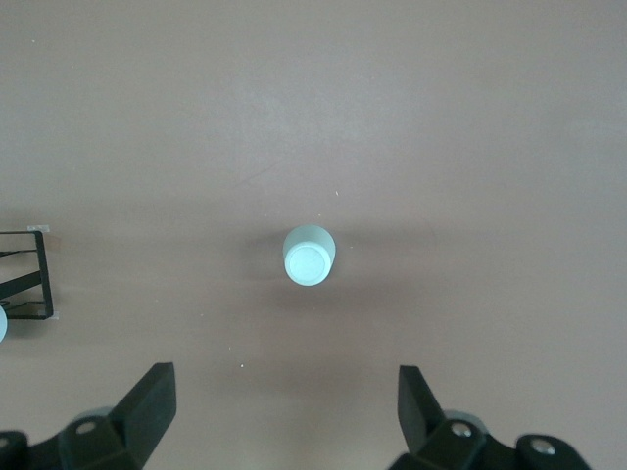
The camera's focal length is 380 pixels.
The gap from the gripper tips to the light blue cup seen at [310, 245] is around 30.0 centimetres.
